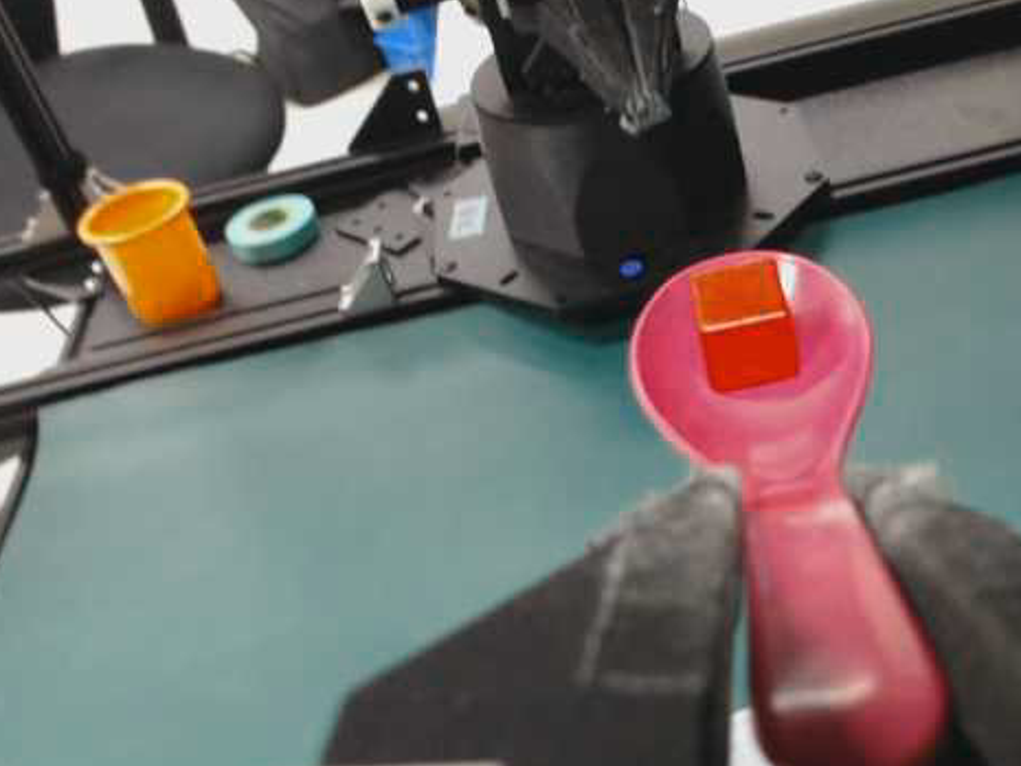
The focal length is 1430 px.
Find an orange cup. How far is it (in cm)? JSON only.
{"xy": [141, 227], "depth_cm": 75.9}
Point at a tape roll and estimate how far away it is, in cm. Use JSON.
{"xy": [277, 227], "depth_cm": 80.2}
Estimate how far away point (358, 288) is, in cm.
69.4
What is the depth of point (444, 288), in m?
0.70
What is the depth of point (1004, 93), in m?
0.77
